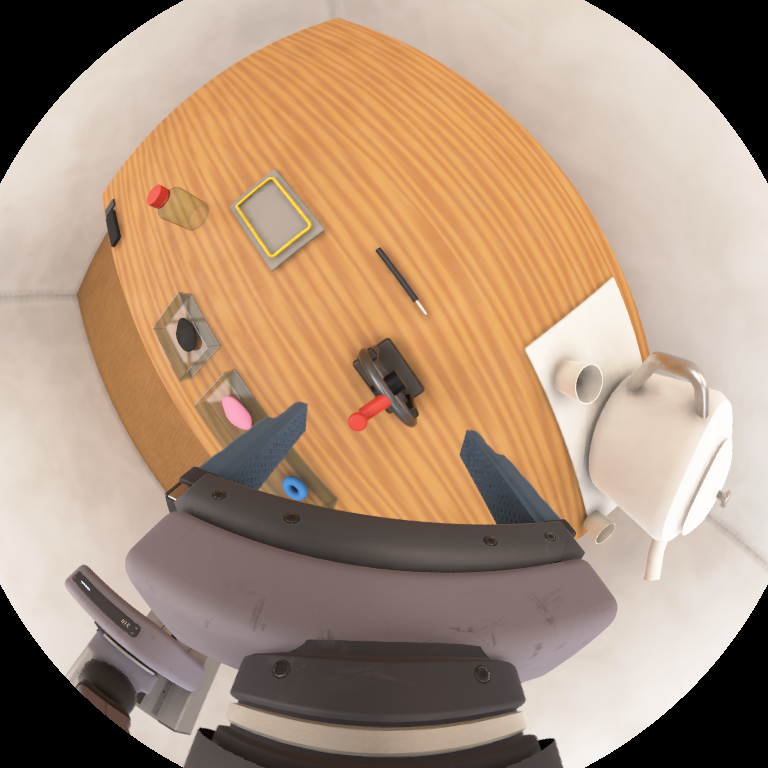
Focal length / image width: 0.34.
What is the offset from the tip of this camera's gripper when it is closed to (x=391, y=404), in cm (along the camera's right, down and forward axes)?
(0.6, -1.7, 6.1)

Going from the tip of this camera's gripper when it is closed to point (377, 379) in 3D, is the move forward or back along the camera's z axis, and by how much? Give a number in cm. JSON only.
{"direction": "forward", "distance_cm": 6.0}

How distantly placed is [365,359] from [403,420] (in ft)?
0.253

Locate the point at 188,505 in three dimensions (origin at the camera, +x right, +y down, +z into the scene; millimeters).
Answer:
(-55, 34, 53)

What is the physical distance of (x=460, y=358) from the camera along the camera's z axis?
15.59 inches

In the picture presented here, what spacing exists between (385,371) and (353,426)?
125mm

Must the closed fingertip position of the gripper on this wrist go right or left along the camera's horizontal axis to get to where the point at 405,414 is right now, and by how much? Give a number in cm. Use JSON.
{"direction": "right", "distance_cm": 2.1}

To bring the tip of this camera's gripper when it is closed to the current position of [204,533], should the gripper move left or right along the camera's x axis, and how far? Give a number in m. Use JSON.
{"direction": "left", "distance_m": 0.045}

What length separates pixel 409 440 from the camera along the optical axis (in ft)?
1.393

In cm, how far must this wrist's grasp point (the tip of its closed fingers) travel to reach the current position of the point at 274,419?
8.8

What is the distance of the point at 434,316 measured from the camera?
0.384 m

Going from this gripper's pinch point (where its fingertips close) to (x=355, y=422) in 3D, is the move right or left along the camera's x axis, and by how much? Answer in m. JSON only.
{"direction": "left", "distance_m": 0.030}

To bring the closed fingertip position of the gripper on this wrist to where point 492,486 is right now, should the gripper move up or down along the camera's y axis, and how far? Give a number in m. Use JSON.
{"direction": "down", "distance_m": 0.022}

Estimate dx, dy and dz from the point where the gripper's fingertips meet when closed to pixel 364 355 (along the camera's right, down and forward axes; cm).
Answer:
(-2.3, -6.9, 8.0)

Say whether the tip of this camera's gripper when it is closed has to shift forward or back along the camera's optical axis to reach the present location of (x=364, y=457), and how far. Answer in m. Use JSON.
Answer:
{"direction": "forward", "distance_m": 0.228}

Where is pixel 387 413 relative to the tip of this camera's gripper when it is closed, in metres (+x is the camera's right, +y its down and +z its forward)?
(0.004, 0.009, 0.211)

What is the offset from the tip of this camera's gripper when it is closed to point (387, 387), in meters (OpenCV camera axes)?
(0.002, -0.034, 0.061)

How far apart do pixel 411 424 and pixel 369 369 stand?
0.257ft

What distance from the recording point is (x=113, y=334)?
1129mm

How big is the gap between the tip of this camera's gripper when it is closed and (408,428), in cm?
22.2
